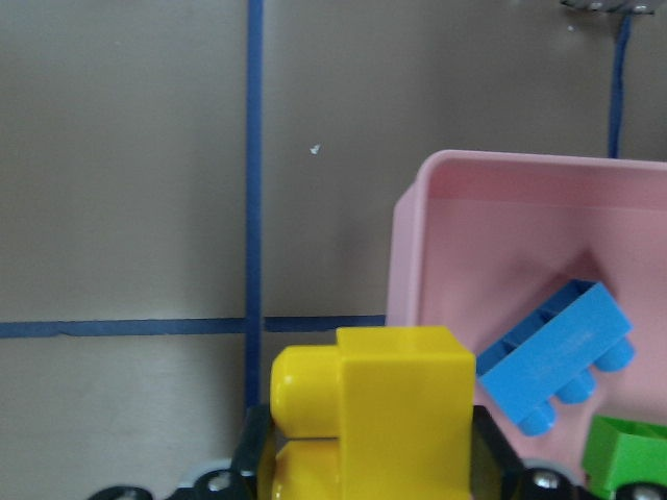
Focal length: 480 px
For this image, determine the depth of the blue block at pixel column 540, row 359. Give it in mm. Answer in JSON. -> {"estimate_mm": 294}
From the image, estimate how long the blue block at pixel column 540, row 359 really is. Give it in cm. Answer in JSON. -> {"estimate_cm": 9.5}
